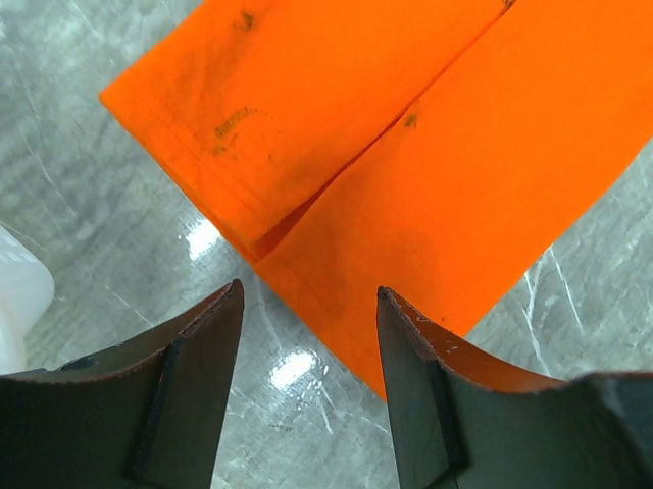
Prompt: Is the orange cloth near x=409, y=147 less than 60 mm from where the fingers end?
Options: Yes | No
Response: No

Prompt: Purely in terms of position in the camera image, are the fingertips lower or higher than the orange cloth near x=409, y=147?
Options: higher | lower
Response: lower

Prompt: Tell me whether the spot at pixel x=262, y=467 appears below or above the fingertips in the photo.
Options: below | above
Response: below

